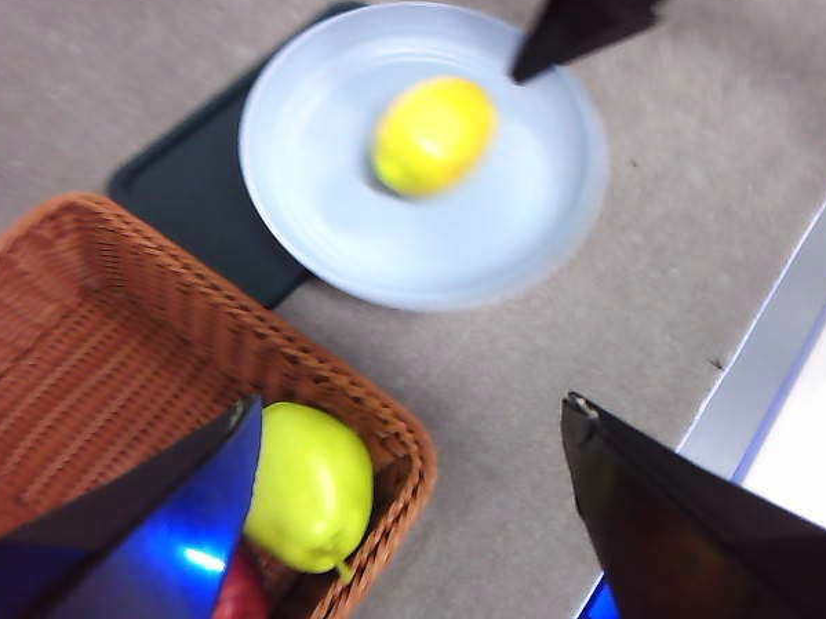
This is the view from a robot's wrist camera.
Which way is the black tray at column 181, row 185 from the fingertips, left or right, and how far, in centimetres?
left by 17.1
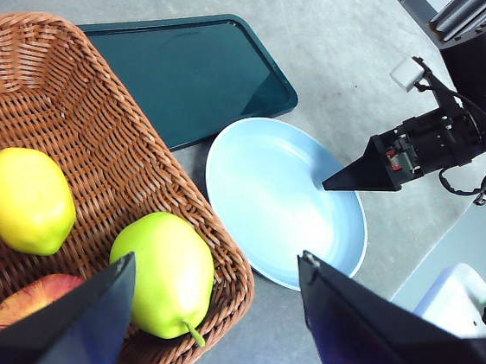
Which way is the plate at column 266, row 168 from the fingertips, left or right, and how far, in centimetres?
right by 5.6
